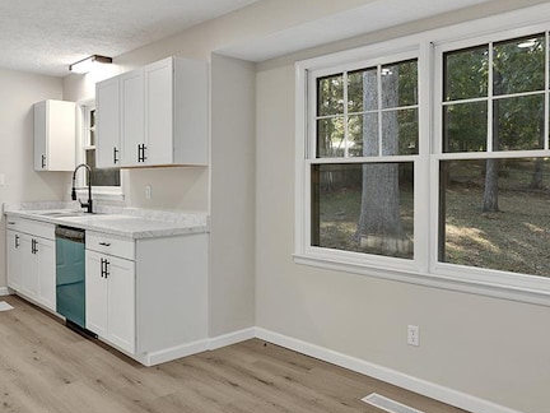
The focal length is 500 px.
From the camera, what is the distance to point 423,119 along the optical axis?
9.87 ft

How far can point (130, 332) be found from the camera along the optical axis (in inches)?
131

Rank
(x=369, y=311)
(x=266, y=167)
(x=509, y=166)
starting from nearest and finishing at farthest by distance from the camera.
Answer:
(x=509, y=166), (x=369, y=311), (x=266, y=167)

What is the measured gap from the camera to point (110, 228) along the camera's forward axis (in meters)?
3.49

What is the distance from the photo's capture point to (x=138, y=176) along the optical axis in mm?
4525

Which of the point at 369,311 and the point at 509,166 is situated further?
the point at 369,311

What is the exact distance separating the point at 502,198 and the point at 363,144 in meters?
0.96

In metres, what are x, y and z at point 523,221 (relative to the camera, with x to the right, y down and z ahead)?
(1.31, 0.07, 2.73)

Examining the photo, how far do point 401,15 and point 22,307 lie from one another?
4256mm

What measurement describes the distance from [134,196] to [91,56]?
4.57ft

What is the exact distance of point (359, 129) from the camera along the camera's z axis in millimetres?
3426

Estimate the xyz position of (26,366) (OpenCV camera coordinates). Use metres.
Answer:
(-1.68, 1.08, 3.31)

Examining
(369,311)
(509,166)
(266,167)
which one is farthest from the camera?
(266,167)

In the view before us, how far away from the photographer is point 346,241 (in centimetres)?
354

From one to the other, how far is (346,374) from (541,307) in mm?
1272

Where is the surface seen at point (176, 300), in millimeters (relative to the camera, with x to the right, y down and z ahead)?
(-703, 663, 3525)

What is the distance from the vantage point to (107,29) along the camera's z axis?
3.84 m

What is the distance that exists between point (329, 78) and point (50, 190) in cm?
365

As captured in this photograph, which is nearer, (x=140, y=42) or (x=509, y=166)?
(x=509, y=166)

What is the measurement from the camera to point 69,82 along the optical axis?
5484 millimetres

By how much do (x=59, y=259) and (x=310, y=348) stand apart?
223cm

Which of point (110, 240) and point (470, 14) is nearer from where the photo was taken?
point (470, 14)

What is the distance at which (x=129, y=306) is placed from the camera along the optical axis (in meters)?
3.33
